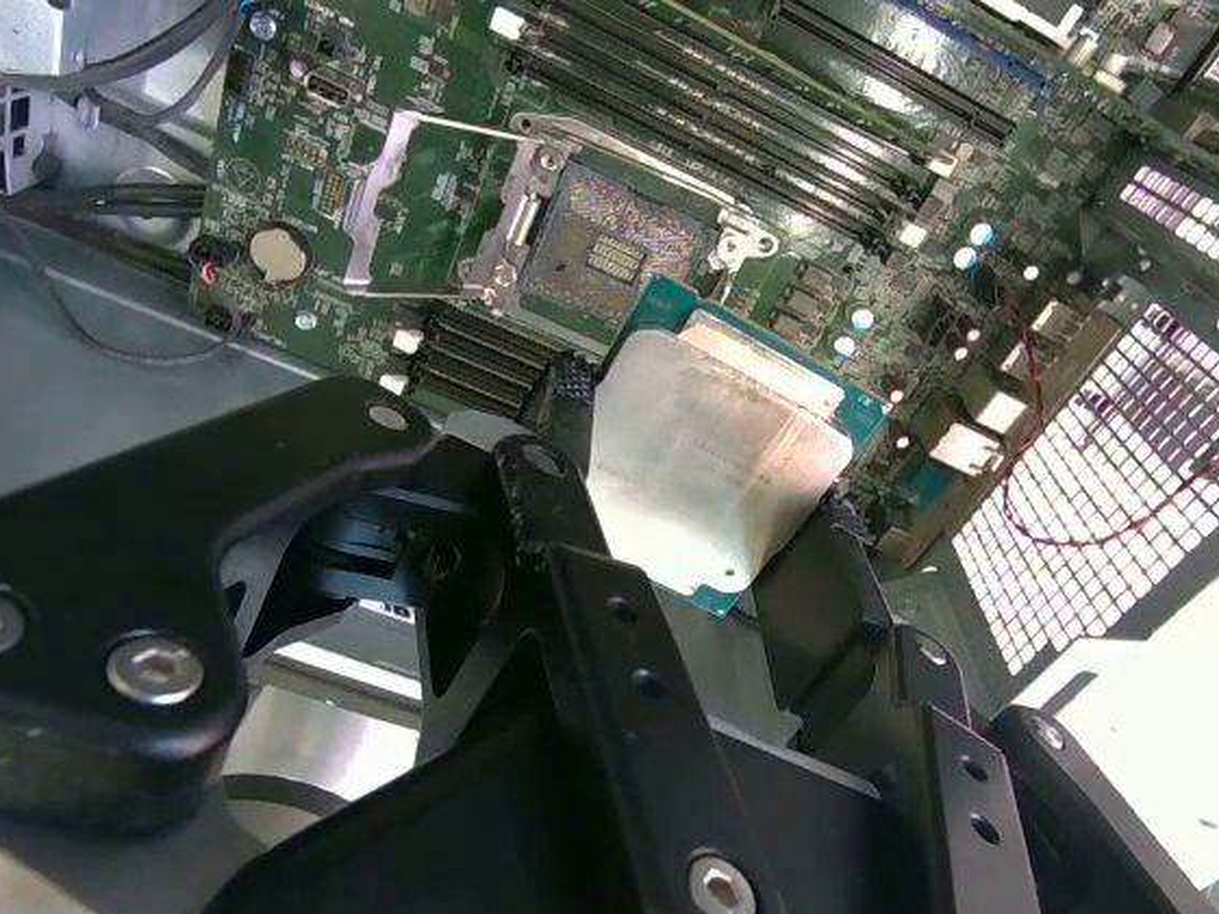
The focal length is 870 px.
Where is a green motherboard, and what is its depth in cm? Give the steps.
Location: (457, 183)
Edges: (237, 262), (1074, 262)
Apparent size = 1074 - 237 = 837 px
Physical size ≈ 30.9 cm
Depth = focal length * physical size / apparent size = 870 * 30.9 / 837 = 32.1 cm
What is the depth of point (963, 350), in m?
0.32
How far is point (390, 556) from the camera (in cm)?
10.5
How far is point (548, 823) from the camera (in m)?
0.07
